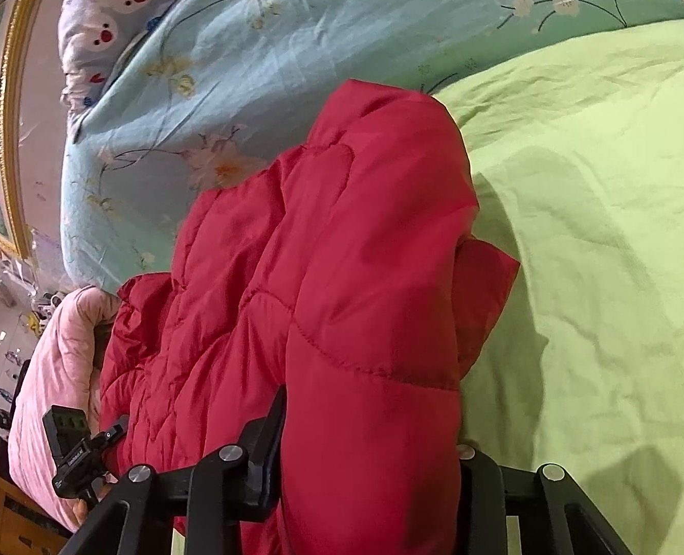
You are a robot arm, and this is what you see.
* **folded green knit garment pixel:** Not visible
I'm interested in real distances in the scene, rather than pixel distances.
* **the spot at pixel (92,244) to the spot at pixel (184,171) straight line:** 32.7 cm
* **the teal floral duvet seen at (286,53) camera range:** 22.4 cm
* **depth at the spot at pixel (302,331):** 10.0 cm
